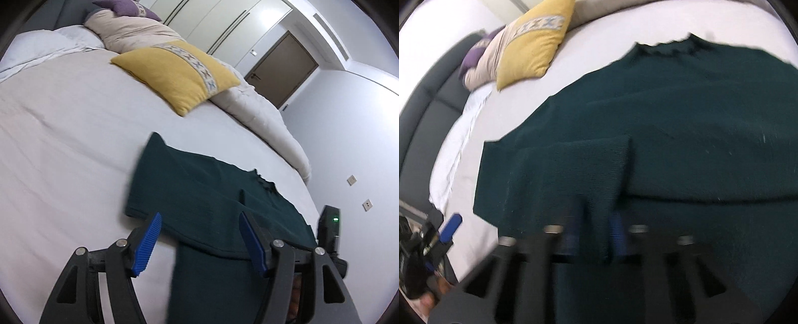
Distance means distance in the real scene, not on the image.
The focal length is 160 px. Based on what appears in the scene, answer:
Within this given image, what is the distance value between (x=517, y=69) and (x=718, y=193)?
0.618 meters

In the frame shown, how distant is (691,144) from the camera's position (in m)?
0.096

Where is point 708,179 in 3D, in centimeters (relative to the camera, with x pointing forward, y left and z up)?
(8.0, -6.9, -1.1)

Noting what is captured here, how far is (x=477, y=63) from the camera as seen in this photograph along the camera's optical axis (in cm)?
66.6

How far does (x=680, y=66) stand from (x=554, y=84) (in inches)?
9.24

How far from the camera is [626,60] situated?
177 mm

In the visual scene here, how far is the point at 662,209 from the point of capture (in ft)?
0.297

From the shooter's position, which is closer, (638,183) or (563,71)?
(638,183)

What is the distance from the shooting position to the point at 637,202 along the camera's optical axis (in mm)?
103

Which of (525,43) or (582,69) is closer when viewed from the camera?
(582,69)

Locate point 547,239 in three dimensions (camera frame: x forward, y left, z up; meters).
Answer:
(0.065, 0.024, -0.037)

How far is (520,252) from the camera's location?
2.14 inches

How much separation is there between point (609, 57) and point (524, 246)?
0.936 ft

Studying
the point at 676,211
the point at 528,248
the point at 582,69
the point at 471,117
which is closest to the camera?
the point at 528,248

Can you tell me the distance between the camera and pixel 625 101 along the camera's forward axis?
13.9 centimetres

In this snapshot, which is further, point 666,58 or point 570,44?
point 570,44

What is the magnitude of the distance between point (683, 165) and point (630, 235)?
57mm

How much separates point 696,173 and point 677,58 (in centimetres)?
14.3

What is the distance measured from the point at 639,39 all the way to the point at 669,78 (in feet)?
0.546

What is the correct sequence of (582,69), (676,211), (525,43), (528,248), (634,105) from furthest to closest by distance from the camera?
1. (525,43)
2. (582,69)
3. (634,105)
4. (676,211)
5. (528,248)

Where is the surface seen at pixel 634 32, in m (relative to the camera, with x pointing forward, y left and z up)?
(0.237, -0.079, 0.271)

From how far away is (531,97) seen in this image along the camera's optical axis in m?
0.305

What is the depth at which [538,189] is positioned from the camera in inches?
5.35
